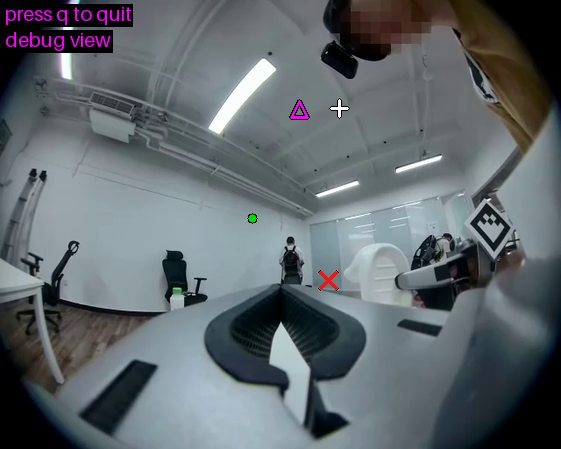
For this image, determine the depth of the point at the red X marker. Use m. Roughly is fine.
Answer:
4.4m
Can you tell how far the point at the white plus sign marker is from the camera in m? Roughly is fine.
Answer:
2.1m
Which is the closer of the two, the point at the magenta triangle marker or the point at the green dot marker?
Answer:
the point at the magenta triangle marker
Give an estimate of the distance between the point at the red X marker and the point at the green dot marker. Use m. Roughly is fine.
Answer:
3.4m
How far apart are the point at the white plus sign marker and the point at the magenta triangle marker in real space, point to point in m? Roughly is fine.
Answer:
0.9m
